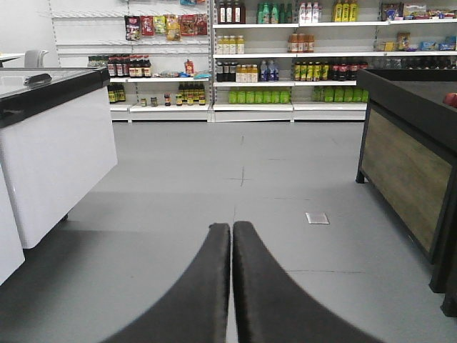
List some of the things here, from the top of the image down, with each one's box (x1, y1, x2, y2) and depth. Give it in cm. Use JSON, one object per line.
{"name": "red snack bag", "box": [141, 16, 154, 36], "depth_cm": 398.6}
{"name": "green jar", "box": [228, 91, 238, 104], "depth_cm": 406.5}
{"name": "green jar", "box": [263, 91, 272, 104], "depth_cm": 403.5}
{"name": "green jar", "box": [237, 91, 246, 104], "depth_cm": 406.0}
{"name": "green jar", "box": [246, 91, 255, 104], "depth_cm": 405.9}
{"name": "green jar", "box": [255, 91, 263, 104], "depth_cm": 403.8}
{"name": "green jar", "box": [280, 91, 290, 104], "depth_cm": 402.6}
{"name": "white shelf", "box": [293, 101, 367, 111], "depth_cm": 396.9}
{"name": "white shelf", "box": [213, 104, 293, 111], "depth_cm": 394.2}
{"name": "white shelf", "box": [130, 104, 209, 113], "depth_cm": 398.8}

